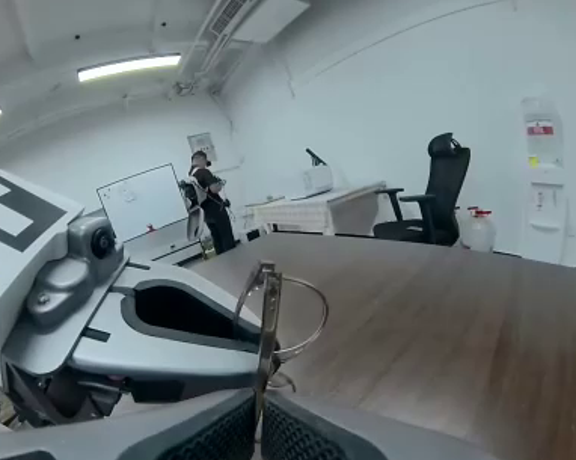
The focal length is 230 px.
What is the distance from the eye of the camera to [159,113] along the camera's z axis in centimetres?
365.1

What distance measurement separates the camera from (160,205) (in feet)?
11.060

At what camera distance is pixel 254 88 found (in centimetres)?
356.3

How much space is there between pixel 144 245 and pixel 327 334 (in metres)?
3.888

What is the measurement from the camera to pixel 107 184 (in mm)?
2997

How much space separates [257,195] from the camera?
14.236 ft

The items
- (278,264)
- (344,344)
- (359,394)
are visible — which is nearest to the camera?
(359,394)

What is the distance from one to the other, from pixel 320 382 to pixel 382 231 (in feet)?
5.580

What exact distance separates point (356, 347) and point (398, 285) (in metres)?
0.176

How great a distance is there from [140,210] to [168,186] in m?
0.581

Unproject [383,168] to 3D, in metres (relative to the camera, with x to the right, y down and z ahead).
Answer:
(1.002, -0.668, 2.390)

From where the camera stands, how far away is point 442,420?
0.500ft

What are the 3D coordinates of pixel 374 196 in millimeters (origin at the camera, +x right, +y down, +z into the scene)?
(898, -360, 2382)

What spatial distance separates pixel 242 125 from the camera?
4.062 metres

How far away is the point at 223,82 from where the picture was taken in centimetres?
401.4

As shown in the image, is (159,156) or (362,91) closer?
(362,91)

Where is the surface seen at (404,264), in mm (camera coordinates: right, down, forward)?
(256, 67, 476)

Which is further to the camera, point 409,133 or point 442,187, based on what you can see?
point 409,133

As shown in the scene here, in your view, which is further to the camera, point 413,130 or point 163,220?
point 163,220

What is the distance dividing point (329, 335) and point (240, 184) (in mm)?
4427

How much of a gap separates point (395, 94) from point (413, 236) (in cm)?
143.8

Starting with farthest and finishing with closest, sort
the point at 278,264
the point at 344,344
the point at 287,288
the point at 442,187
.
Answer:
1. the point at 442,187
2. the point at 278,264
3. the point at 287,288
4. the point at 344,344

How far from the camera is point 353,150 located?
103.18 inches
